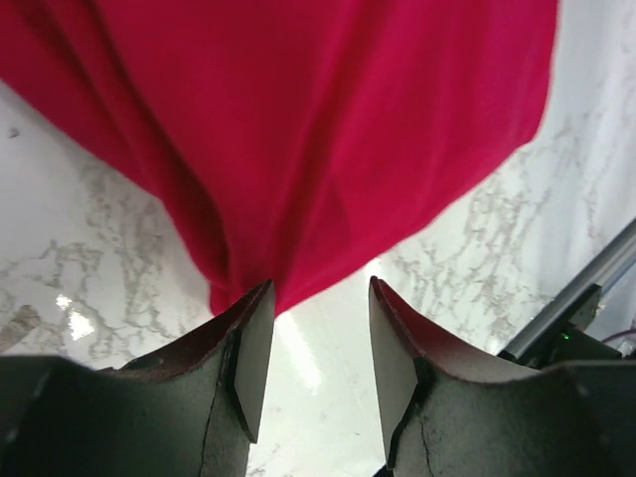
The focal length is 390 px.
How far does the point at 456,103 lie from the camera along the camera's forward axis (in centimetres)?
19.6

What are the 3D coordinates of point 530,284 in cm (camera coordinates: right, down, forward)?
(20.7, 4.5, 38.8)

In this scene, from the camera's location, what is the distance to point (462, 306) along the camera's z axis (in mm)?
323

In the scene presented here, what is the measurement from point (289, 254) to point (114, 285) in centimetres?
7.1

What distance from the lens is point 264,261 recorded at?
0.543ft

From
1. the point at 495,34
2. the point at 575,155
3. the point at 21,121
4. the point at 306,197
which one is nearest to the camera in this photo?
the point at 21,121

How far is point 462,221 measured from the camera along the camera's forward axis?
27.5 cm

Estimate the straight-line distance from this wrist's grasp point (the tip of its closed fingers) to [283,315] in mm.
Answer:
67

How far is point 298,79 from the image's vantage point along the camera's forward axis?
0.480 feet

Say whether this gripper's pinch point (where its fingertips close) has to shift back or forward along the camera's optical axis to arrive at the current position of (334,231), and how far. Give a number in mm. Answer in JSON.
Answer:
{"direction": "forward", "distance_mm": 35}

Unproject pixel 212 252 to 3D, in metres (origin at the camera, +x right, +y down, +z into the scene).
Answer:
(-0.046, 0.005, 0.159)

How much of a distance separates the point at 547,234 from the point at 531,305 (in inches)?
3.52

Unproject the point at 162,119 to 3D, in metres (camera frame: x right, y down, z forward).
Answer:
(-0.054, -0.040, 0.129)

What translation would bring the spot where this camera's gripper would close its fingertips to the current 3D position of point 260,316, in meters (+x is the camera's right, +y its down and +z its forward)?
(-0.017, 0.004, -0.032)

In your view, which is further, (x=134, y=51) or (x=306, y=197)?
(x=306, y=197)

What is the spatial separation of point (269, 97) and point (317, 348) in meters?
0.150

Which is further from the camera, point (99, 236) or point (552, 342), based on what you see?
point (552, 342)

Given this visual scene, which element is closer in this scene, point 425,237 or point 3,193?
point 3,193

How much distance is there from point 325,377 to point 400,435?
16.9cm

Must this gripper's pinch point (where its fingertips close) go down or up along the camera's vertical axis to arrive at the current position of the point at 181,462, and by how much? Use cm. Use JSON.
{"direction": "down", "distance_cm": 1.7}

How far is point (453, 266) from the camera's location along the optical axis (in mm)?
290

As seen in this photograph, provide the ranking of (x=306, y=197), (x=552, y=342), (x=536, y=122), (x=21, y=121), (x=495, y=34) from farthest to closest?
(x=552, y=342), (x=536, y=122), (x=495, y=34), (x=306, y=197), (x=21, y=121)

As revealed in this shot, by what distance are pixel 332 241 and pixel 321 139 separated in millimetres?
48

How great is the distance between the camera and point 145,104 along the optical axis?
0.128 metres

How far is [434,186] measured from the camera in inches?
8.06

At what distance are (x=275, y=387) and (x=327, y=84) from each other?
0.167 meters

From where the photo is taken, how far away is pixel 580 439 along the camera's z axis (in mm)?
33
